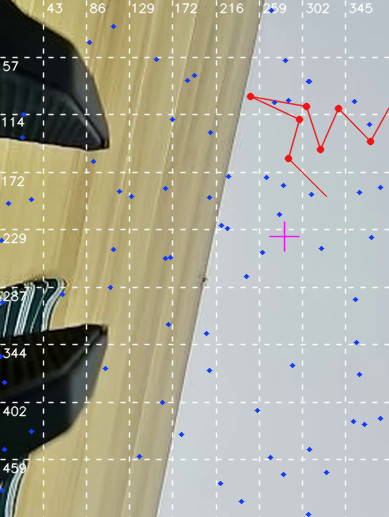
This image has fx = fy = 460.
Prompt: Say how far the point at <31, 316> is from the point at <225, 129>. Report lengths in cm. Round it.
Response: 53 centimeters

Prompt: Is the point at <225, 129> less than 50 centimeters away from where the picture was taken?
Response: nope

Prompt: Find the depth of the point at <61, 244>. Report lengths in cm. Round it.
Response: 38 centimeters

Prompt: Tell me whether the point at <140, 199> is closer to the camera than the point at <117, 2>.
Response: nope

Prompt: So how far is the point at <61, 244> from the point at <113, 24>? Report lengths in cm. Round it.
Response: 19 centimeters

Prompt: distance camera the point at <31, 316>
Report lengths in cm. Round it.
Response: 35 centimeters

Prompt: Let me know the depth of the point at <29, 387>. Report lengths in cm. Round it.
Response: 7 centimeters

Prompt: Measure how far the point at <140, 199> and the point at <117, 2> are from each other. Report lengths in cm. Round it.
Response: 21 centimeters

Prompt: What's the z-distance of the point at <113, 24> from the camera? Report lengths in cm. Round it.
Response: 36 centimeters

